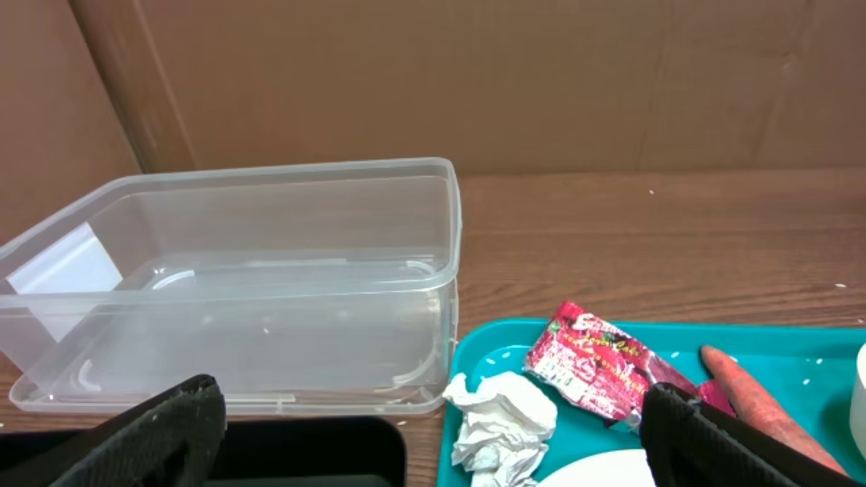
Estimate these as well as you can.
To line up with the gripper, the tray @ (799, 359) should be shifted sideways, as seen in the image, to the left.
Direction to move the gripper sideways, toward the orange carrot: right.
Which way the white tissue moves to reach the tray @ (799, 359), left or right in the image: right.
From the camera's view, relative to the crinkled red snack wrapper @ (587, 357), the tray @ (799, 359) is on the right.
